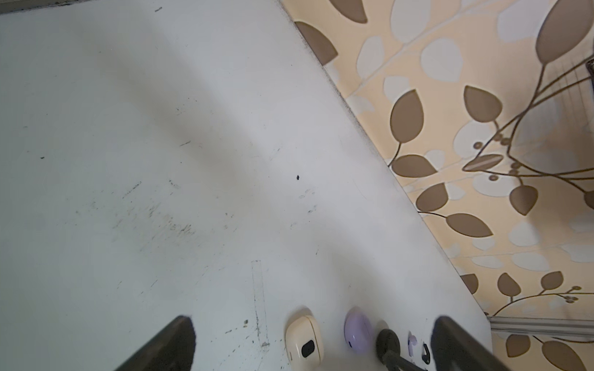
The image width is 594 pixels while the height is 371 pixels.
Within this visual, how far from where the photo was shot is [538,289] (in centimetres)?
63.1

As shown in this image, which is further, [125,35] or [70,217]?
[125,35]

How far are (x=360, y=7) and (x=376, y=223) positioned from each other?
37.9 cm

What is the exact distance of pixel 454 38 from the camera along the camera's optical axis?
406mm

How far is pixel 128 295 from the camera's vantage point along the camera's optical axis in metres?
0.203

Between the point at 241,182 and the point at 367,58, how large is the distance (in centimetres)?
36.7

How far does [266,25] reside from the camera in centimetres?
42.1

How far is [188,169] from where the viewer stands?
264mm

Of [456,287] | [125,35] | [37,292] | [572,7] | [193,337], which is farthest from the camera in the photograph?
[456,287]

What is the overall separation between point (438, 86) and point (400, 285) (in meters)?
0.373

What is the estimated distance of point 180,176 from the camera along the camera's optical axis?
0.257m

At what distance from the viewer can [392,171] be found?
2.023 ft

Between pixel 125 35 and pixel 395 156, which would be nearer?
pixel 125 35

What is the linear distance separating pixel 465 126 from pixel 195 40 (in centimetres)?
50.2

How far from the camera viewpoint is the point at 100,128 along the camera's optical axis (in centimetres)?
22.6

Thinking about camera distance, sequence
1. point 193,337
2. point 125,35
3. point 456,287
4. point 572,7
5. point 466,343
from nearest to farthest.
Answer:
point 466,343 < point 193,337 < point 125,35 < point 572,7 < point 456,287

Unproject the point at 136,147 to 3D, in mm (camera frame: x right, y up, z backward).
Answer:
(-149, 33, -239)

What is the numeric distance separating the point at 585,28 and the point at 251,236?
548 mm

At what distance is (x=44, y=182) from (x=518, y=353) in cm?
113.0

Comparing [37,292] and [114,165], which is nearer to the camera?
[37,292]

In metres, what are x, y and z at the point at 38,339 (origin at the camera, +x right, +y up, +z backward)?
(-0.168, -0.094, -0.168)

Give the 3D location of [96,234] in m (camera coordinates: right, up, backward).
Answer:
(-0.157, -0.037, -0.203)

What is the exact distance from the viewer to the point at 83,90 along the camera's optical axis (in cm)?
22.7
